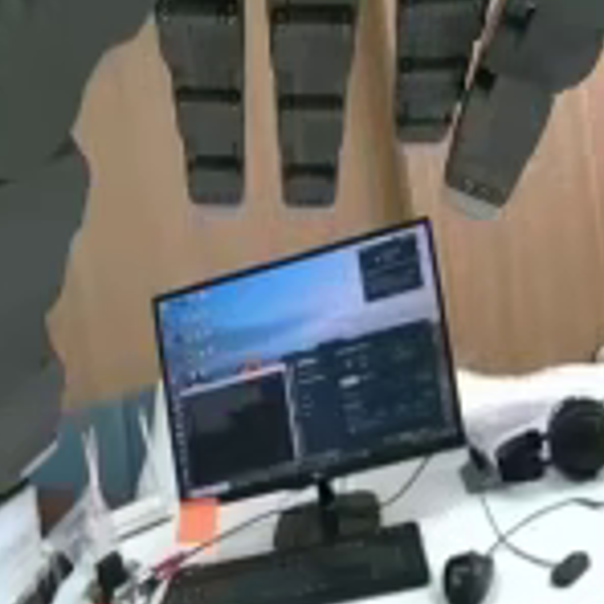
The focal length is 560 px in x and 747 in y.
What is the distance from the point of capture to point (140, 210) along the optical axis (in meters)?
2.73

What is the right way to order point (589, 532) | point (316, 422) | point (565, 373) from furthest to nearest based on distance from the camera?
point (565, 373) → point (316, 422) → point (589, 532)

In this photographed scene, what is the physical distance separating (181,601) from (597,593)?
2.036 feet

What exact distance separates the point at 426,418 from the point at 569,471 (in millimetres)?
262

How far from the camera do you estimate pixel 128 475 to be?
245.6 centimetres

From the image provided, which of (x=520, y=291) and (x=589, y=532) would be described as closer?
(x=589, y=532)

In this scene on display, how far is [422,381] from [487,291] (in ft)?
5.65

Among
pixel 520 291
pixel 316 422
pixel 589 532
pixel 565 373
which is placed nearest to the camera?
pixel 589 532

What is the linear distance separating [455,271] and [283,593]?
1970 mm

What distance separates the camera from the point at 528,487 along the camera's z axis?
102.4cm

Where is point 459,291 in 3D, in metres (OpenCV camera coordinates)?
(0.724, -0.033, 2.631)

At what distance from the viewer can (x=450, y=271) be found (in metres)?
2.63

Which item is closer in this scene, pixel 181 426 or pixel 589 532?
pixel 589 532

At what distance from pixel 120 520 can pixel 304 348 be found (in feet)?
1.95

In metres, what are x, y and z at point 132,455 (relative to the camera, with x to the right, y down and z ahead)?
(-0.764, 0.520, 2.464)

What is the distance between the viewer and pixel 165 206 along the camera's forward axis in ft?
8.98

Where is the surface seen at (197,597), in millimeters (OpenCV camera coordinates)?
(-174, 374, 908)

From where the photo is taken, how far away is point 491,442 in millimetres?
1132

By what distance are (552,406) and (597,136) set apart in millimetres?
2001

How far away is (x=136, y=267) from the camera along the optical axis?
273.2 cm

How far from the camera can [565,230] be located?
2.67 m

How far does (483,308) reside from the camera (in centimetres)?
263.9

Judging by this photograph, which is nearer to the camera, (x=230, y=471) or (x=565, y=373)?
(x=230, y=471)
